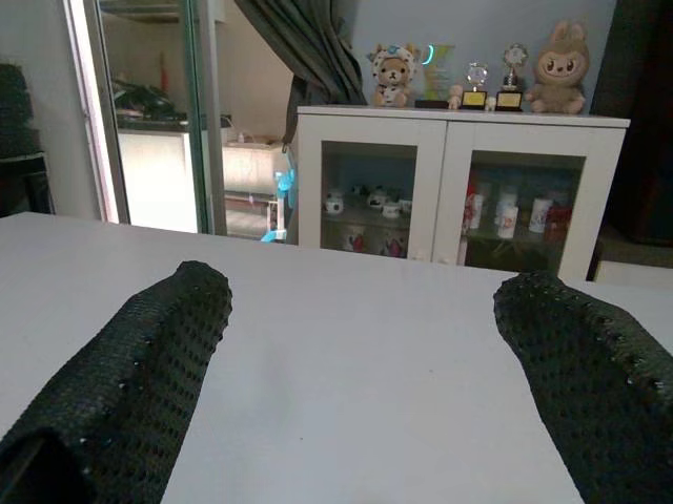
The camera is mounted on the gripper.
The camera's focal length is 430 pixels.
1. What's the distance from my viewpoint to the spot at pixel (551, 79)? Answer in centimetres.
97.3 centimetres
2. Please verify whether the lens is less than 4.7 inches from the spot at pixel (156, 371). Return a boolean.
True
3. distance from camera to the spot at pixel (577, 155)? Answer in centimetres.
84.5 centimetres
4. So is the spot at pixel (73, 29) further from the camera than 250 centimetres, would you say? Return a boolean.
False
